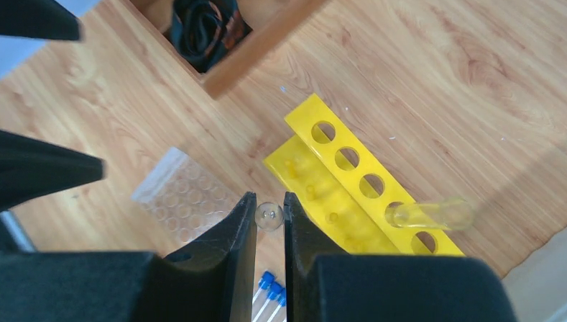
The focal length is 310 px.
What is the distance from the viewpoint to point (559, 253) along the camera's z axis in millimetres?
278

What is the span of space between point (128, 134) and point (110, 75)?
0.090 metres

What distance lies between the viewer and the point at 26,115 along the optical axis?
41.1 cm

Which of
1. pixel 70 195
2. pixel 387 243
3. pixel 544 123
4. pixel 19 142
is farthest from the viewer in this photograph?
pixel 70 195

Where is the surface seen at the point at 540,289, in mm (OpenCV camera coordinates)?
(204, 102, 242)

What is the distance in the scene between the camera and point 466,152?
35.4cm

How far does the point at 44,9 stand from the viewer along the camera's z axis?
15.7 centimetres

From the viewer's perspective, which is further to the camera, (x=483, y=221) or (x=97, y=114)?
(x=97, y=114)

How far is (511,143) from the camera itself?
1.155ft

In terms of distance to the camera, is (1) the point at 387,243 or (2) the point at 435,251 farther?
(1) the point at 387,243

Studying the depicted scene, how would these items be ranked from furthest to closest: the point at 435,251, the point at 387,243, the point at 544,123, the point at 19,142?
the point at 544,123 > the point at 387,243 > the point at 435,251 > the point at 19,142

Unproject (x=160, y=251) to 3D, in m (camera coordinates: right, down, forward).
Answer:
(-0.143, 0.105, 0.360)

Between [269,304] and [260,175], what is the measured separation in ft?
0.469

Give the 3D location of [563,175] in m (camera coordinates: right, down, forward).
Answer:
(0.312, 0.016, 0.340)

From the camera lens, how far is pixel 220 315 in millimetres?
61

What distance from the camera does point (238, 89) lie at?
394mm

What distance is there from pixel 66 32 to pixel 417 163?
342mm

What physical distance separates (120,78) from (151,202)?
6.93 inches

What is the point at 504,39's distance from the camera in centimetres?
37.8

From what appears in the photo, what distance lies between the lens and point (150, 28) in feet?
1.202

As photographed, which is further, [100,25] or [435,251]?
[100,25]

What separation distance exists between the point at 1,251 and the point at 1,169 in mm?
365

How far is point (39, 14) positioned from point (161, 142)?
0.238 meters
